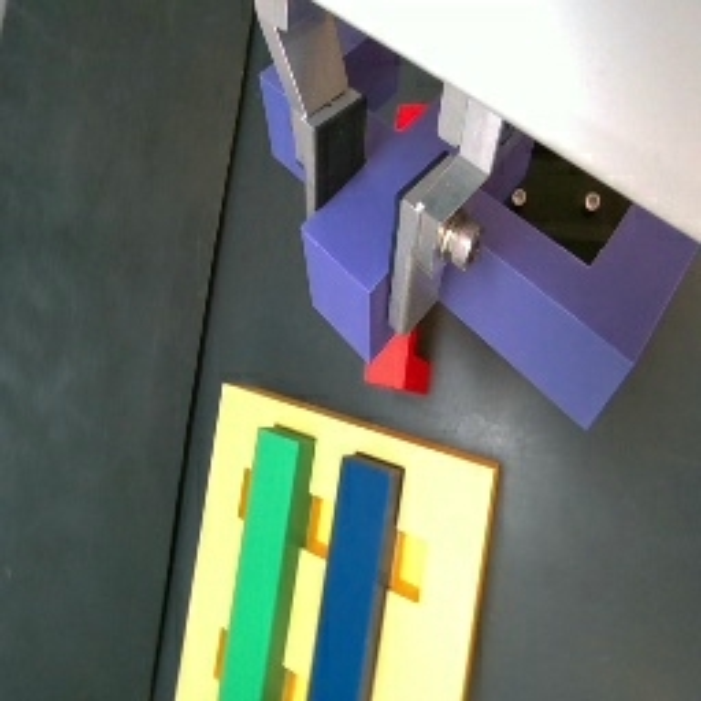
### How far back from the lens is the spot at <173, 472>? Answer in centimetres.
44.6

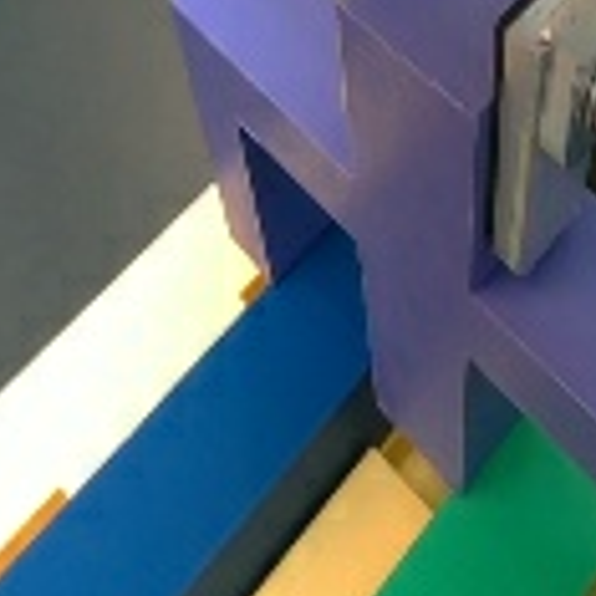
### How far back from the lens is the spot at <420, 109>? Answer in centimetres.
12.6

